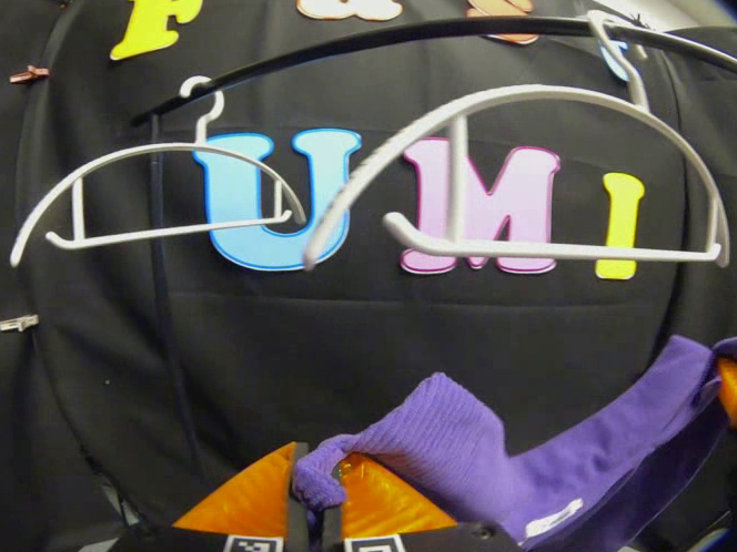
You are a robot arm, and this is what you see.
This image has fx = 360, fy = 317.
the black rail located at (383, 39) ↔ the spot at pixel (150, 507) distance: 1458 mm
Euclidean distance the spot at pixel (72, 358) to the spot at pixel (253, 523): 1041 mm
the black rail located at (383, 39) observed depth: 202 mm
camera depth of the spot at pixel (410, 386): 758 mm
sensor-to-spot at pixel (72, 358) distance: 718 mm
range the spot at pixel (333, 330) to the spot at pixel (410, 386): 227 mm
